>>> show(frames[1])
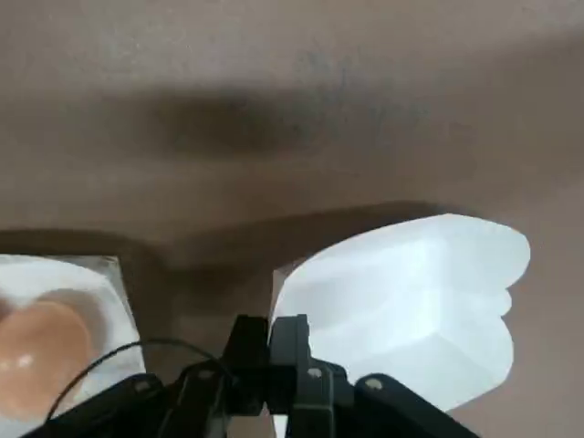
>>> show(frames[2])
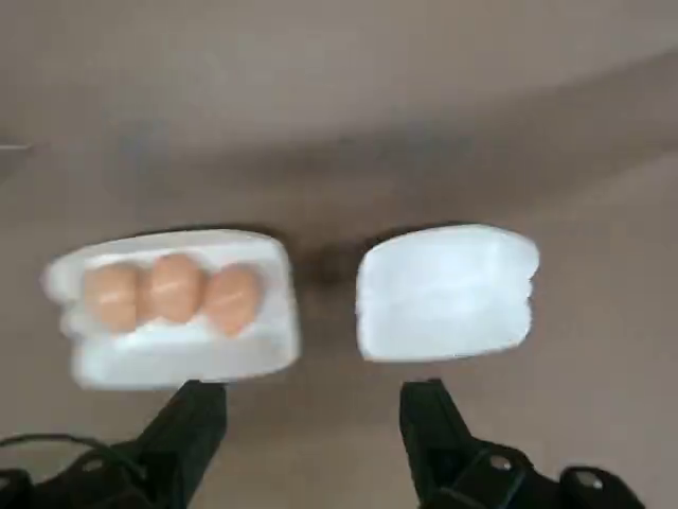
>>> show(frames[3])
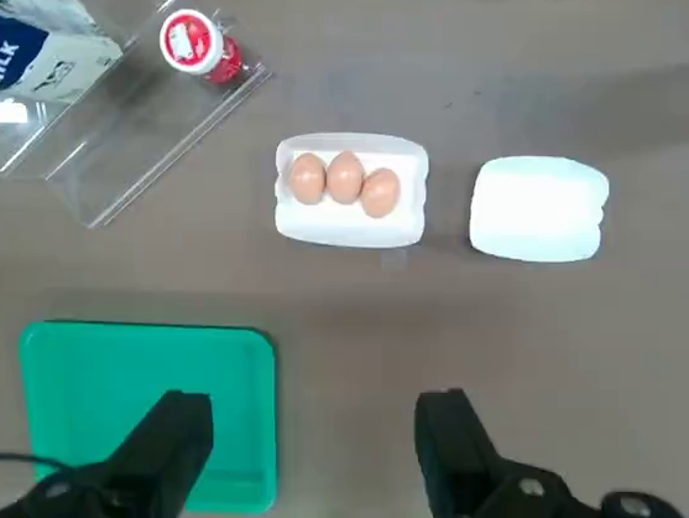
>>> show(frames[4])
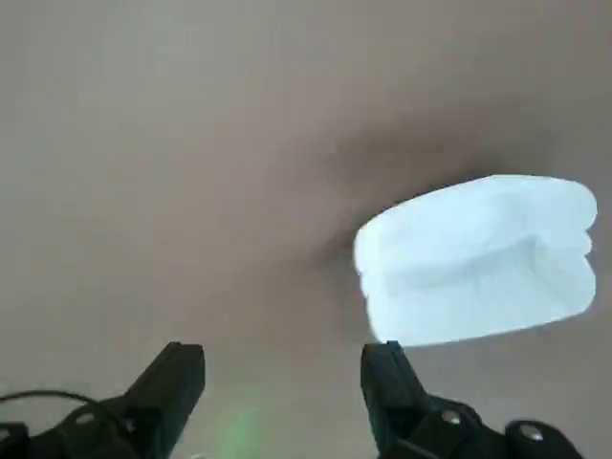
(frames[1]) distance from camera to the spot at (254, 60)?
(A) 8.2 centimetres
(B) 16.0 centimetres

B

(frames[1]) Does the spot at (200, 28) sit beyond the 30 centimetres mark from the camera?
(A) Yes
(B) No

B

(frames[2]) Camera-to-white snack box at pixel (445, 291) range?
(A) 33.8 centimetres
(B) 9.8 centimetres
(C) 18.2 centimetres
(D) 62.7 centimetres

A

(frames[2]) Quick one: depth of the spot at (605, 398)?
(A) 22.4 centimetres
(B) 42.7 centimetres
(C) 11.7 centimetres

B

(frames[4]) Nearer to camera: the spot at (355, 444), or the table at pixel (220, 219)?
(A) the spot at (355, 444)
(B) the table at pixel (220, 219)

B

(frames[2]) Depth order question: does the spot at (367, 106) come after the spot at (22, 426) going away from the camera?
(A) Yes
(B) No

B

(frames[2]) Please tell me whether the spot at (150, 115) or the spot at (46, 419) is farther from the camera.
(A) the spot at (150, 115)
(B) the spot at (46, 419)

B

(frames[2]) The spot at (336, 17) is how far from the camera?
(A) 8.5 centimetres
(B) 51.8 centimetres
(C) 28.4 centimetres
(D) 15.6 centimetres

C

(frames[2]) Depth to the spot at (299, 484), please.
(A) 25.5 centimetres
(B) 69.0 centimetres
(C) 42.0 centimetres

C

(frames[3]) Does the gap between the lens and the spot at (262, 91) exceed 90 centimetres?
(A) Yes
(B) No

B

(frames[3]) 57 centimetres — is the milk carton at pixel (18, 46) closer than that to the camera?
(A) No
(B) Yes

B

